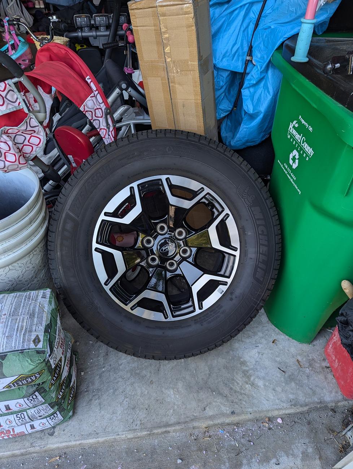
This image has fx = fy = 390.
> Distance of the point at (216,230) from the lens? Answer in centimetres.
around 136.1 centimetres
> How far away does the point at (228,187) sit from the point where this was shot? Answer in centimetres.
around 131.0 centimetres
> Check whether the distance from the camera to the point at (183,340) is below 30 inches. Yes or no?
no
